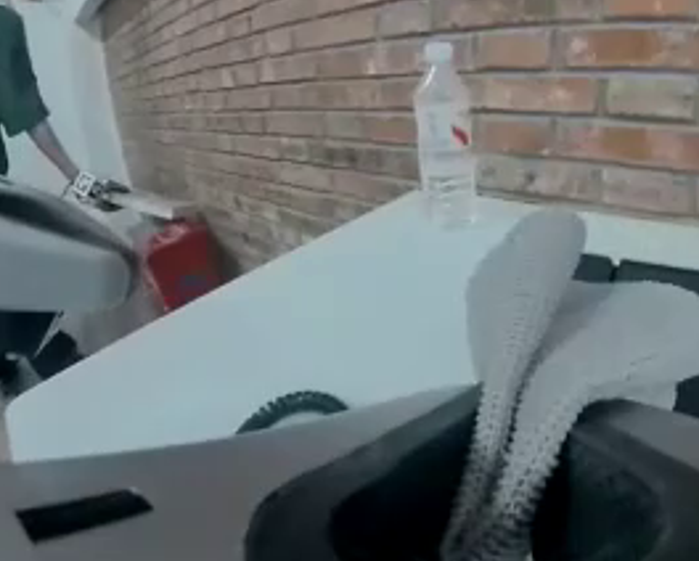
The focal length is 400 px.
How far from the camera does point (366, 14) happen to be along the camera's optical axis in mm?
589

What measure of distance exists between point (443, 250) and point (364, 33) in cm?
42.3

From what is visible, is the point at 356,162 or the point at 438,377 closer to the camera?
the point at 438,377

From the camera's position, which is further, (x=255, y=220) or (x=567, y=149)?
(x=255, y=220)

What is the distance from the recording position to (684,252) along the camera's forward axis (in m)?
0.323

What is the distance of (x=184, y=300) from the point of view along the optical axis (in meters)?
1.400

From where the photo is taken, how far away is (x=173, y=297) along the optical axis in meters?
1.379

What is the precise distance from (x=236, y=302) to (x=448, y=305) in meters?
0.220

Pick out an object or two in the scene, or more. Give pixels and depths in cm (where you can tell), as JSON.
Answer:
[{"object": "person", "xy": [1, 70]}, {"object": "cloth", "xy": [573, 337], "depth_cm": 9.1}]

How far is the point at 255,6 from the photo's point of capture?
0.815m

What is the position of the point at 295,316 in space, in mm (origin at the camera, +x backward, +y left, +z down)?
(-404, 51, 34)

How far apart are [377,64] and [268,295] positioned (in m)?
0.425

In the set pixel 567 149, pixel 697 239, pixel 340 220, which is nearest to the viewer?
pixel 697 239

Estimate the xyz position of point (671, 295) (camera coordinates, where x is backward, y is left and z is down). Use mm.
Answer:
(-90, -89, 9)

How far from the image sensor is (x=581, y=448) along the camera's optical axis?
0.230 feet

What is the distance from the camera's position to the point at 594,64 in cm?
35.9

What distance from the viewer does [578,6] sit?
33.9 cm

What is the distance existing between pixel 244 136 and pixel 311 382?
907 mm
